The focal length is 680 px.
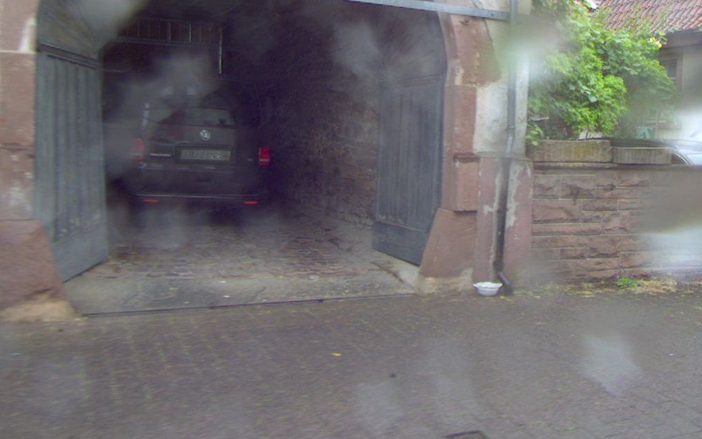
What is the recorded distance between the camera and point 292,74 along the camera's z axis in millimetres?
10934

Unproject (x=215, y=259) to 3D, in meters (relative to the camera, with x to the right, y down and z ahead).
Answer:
(-1.40, 0.39, 7.29)

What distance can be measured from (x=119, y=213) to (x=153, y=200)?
2.09 ft

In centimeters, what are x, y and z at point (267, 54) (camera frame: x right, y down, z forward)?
(-148, -282, 1213)

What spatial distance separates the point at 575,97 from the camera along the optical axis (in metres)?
9.54

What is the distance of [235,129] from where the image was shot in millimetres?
8582

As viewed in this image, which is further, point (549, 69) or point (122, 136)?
point (122, 136)

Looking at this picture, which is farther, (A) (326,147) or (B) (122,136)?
(A) (326,147)

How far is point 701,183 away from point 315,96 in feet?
17.7

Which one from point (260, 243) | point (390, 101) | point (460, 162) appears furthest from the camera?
point (260, 243)

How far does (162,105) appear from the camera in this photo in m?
8.31

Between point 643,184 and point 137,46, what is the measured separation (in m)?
11.2

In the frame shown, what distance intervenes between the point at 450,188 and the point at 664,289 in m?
2.46

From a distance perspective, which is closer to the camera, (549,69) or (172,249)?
(549,69)

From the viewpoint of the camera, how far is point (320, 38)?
9903mm

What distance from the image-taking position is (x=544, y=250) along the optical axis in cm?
701

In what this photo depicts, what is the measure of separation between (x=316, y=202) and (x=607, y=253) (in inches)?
177

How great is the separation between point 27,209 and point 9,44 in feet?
4.03

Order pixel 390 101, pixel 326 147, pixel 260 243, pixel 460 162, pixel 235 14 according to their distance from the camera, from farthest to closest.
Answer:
pixel 235 14 > pixel 326 147 > pixel 260 243 > pixel 390 101 > pixel 460 162

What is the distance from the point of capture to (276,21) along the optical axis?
11.6 m

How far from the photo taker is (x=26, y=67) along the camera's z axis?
17.1ft

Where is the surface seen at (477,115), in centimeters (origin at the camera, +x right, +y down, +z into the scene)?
(126, -99, 667)

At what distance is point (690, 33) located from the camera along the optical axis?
15.4m
